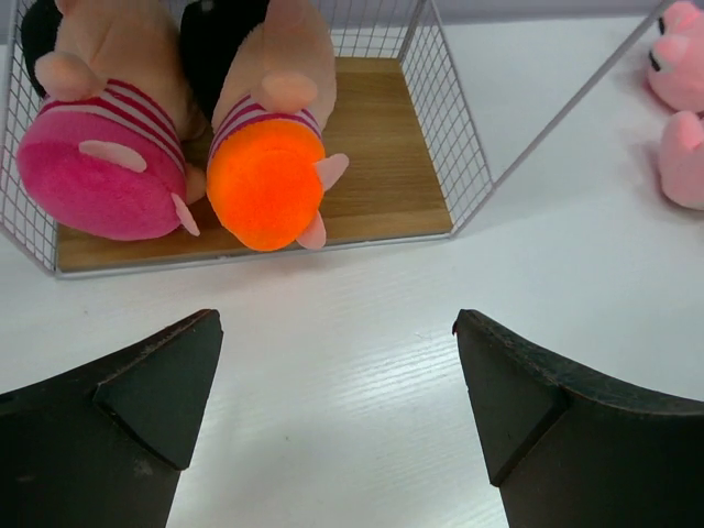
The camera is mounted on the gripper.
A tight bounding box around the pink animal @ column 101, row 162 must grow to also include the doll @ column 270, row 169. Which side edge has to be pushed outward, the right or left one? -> Right.
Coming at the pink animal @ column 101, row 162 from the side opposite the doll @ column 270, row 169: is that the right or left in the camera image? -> Left.
